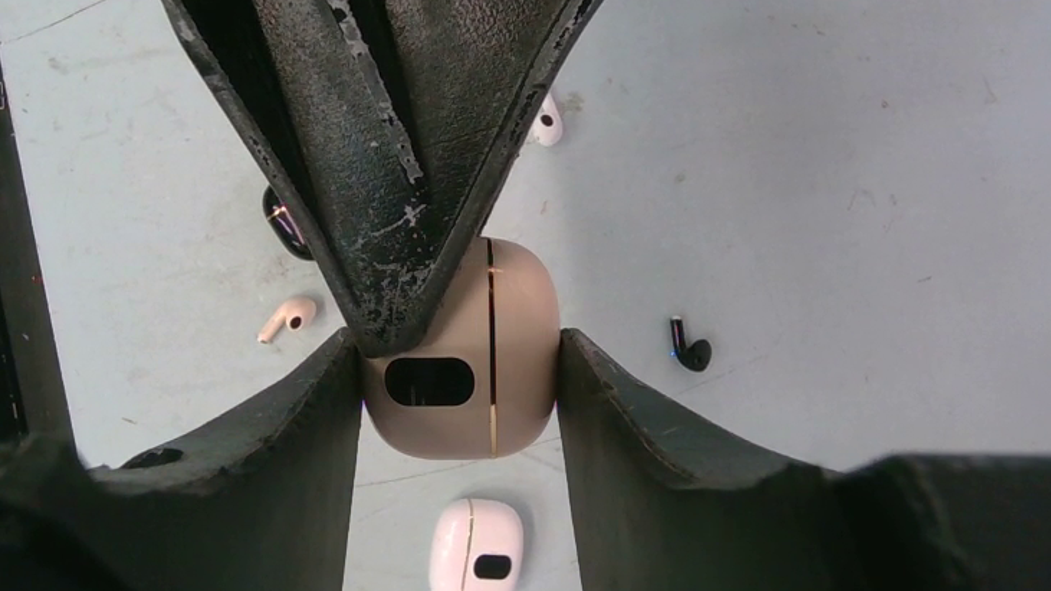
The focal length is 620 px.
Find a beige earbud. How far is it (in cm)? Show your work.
Pixel: (294, 315)
Opposite edges: (260, 331), (316, 303)
Apparent size = √((316 - 260)² + (331 - 303)²) = 63 px
Physical size ≈ 3.0 cm
Distance from the camera = focal length × physical size / apparent size = 620 × 3.0 / 63 = 29.5 cm
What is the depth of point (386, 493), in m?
0.312
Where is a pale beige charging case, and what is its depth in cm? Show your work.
Pixel: (459, 396)
Opposite edges: (403, 452), (552, 287)
Apparent size = √((552 - 403)² + (452 - 287)²) = 222 px
Physical size ≈ 5.0 cm
Distance from the camera = focal length × physical size / apparent size = 620 × 5.0 / 222 = 14.0 cm
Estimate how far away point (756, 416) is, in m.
0.344
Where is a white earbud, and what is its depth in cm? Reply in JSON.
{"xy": [552, 128], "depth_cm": 30.9}
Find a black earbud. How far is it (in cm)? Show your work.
Pixel: (692, 353)
Opposite edges: (670, 331), (708, 365)
Apparent size = √((708 - 670)² + (365 - 331)²) = 51 px
Physical size ≈ 2.7 cm
Distance from the camera = focal length × physical size / apparent size = 620 × 2.7 / 51 = 32.8 cm
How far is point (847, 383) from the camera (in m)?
0.353
